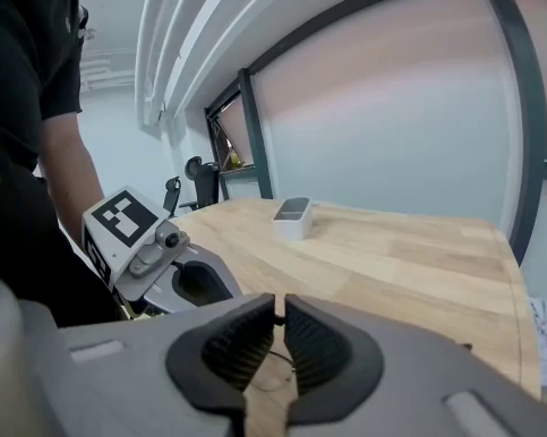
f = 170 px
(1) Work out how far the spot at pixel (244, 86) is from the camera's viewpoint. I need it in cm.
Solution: Looks like 127.5cm.
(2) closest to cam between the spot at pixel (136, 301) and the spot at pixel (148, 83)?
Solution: It's the spot at pixel (136, 301).
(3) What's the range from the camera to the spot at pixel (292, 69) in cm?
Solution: I'd estimate 97.8cm.
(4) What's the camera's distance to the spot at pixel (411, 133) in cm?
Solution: Roughly 65.1cm from the viewpoint.
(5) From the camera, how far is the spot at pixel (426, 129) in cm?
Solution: Maybe 59.0cm.
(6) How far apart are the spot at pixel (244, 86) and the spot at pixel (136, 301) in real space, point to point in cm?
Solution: About 170.2cm.
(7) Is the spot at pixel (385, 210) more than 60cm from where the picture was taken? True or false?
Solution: True.
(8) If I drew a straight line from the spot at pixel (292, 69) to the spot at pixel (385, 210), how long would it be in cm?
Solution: Around 116.0cm.
